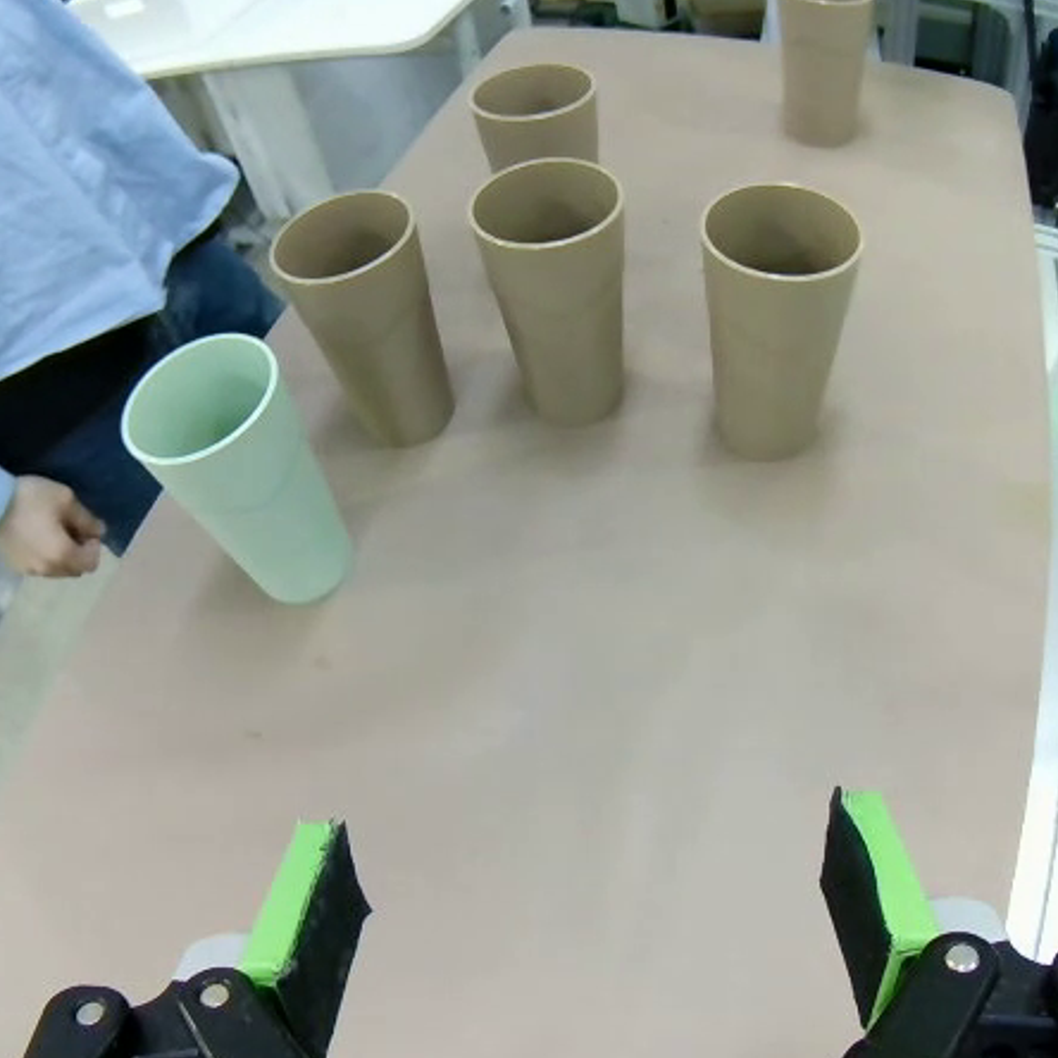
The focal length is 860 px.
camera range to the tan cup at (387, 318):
48.5 cm
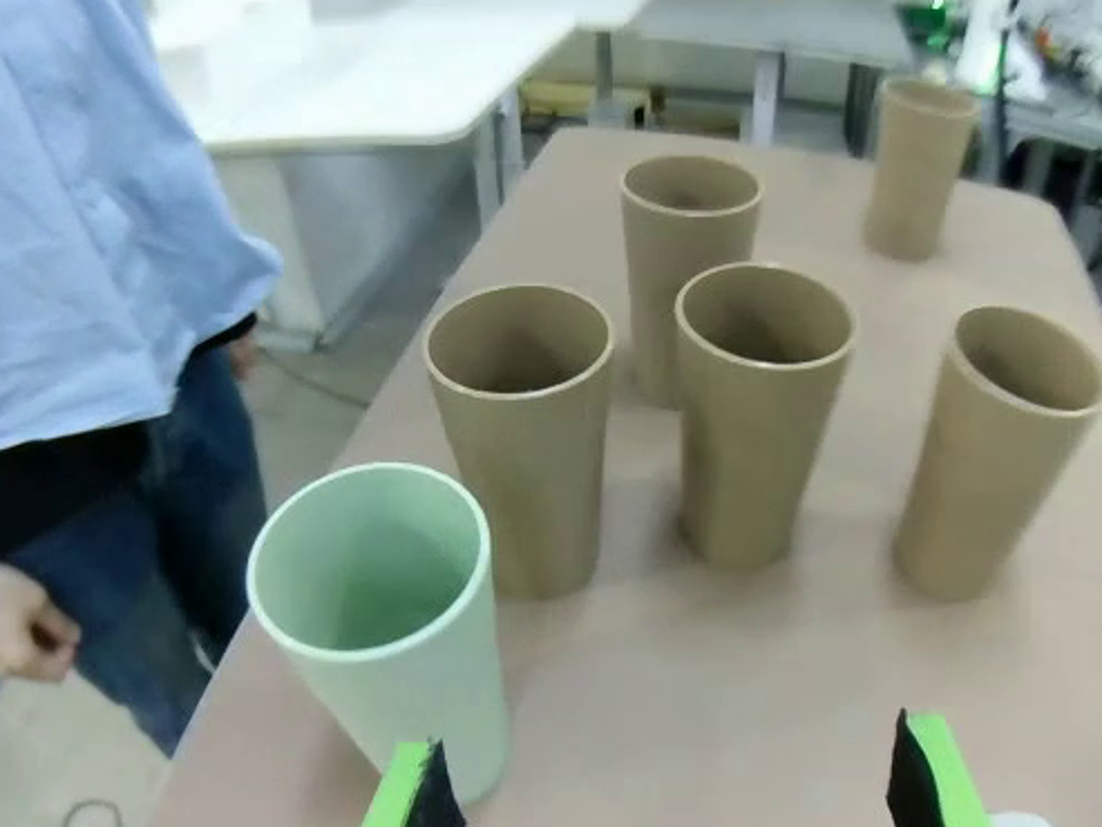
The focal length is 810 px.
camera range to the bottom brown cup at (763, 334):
42.2 cm
